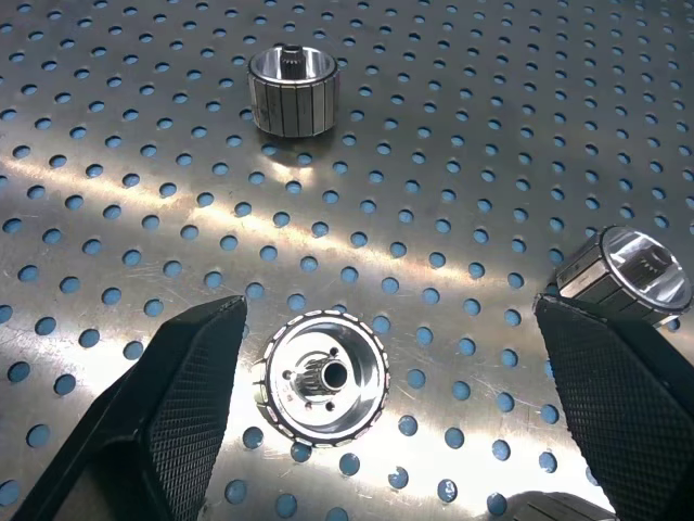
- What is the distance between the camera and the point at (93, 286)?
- About 16.0 cm
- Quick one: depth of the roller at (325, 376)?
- About 12.3 cm
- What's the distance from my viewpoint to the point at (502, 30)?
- About 26.0 cm
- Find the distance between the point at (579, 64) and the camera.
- About 25.4 cm
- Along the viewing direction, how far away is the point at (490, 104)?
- About 22.9 cm
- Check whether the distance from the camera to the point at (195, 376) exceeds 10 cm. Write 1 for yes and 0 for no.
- 0
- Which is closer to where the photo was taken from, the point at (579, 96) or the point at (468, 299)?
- The point at (468, 299)
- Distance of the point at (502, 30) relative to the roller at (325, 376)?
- About 24.4 cm
